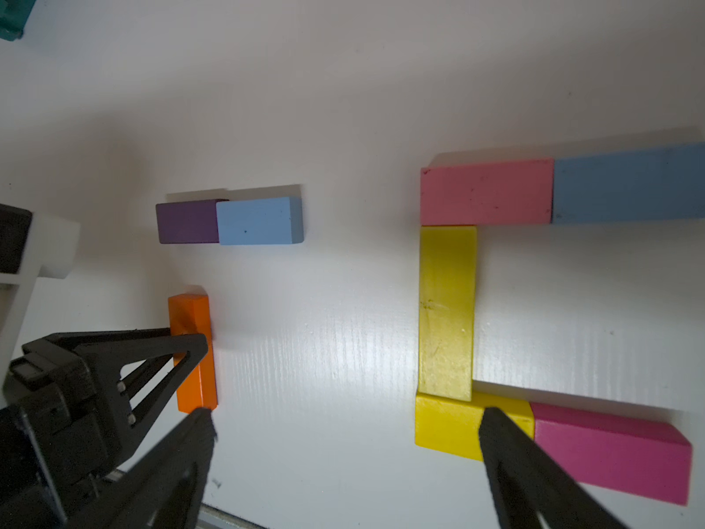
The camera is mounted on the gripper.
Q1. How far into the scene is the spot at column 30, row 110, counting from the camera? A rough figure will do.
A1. 28 centimetres

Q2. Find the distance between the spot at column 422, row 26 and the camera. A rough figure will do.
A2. 17 centimetres

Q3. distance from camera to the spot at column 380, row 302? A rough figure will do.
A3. 19 centimetres

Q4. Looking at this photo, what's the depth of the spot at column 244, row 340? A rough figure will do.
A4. 22 centimetres

